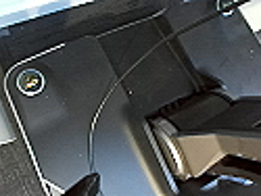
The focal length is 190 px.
1. depth from camera for the spot at (7, 27)
In cm, please. Answer in JSON.
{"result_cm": 63.2}
2. How far is the small round emblem at (32, 82) from me, looking through this camera (cm)? Answer in JSON.
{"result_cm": 37.2}
3. Is the spot at (247, 63) out past 100 cm from the camera? Answer in JSON.
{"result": false}
4. what depth is the spot at (82, 13) at
In cm, please. Answer in JSON.
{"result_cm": 71.4}
5. Find the depth of the spot at (70, 76). In cm, please. Answer in JSON.
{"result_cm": 40.8}
6. Of the spot at (76, 11) and the spot at (253, 111), which is a longer way from the camera? Answer in JSON.
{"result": "spot at (76, 11)"}
